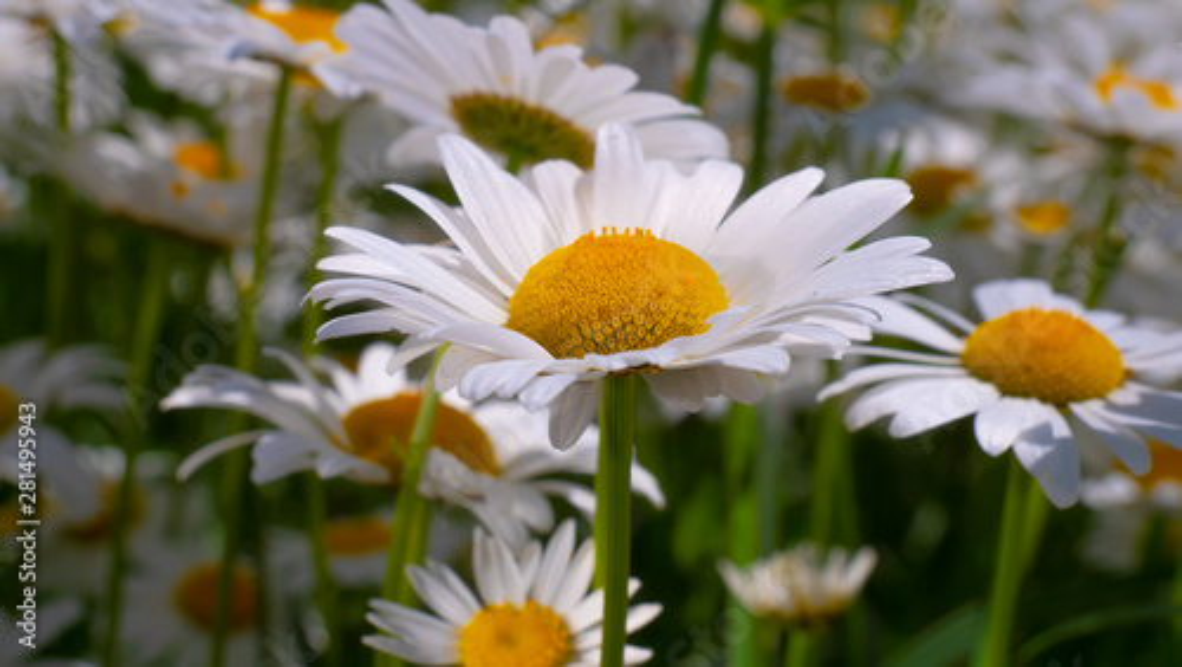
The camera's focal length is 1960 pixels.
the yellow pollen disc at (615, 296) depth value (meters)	0.176
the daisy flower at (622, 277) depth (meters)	0.176
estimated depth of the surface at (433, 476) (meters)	0.201
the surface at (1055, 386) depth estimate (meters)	0.200
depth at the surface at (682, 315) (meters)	0.176
